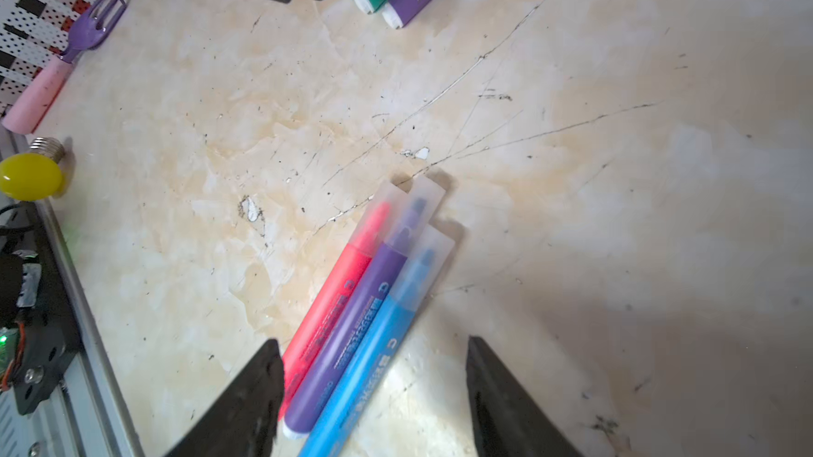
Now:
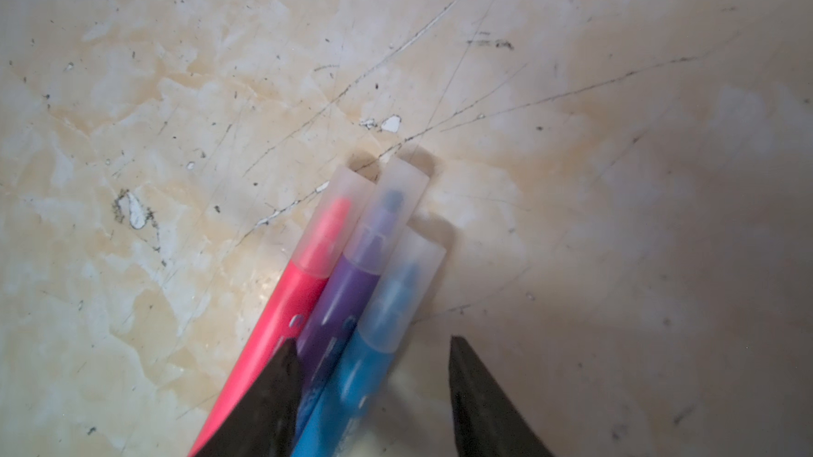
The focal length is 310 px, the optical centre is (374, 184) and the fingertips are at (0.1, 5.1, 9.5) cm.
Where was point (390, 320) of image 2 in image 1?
[412, 287]
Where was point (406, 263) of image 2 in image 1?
[424, 248]
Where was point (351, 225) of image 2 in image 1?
[389, 221]
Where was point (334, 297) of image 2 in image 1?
[375, 269]
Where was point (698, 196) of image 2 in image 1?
[655, 209]
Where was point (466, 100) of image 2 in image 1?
[476, 136]
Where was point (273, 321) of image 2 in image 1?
[333, 285]
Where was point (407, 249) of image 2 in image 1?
[426, 239]
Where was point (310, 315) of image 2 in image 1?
[358, 282]
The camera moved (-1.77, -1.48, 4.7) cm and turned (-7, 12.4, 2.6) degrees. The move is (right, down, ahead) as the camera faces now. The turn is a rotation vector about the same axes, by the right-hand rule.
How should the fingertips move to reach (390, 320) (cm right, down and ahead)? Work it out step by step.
Same point in image 1: (412, 287)
Lens distortion: small
Corrected for the turn = (412, 287) rotated by (7, -12.4, -2.6) degrees = (348, 246)
Parallax in y = 246 - 320 = -74 px
Pixels from centre = 246 - 184 = 62 px
Depth = (focal length · move down - pixels from centre · move ahead) / parallax = (310 · (-1.48) - 62 · 4.7) / (-74) = (-458.8 - 291.4) / (-74) = -750.2 / (-74) = 10.1 cm
Right of the camera ≈ 0.5 cm
Down from the camera ≈ 4.1 cm
Offset = (right, down, depth) - fingertips = (0.5, 4.1, 10.1) - (0.1, 5.1, 9.5) = (0.4, -1.0, 0.6) cm
Is that point where the fingertips would close? maybe
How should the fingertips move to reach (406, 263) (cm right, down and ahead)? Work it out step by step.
Same point in image 1: (424, 248)
Lens distortion: small
Corrected for the turn = (424, 248) rotated by (7, -12.4, -2.6) degrees = (358, 208)
Parallax in y = 208 - 263 = -55 px
Pixels from centre = 208 - 184 = 24 px
Depth = (focal length · move down - pixels from centre · move ahead) / parallax = (310 · (-1.48) - 24 · 4.7) / (-55) = (-458.8 - 112.8) / (-55) = -571.6 / (-55) = 10.4 cm
Right of the camera ≈ 1.1 cm
Down from the camera ≈ 2.5 cm
Offset = (right, down, depth) - fingertips = (1.1, 2.5, 10.4) - (0.1, 5.1, 9.5) = (1.0, -2.6, 0.9) cm
Is that point where the fingertips would close? no
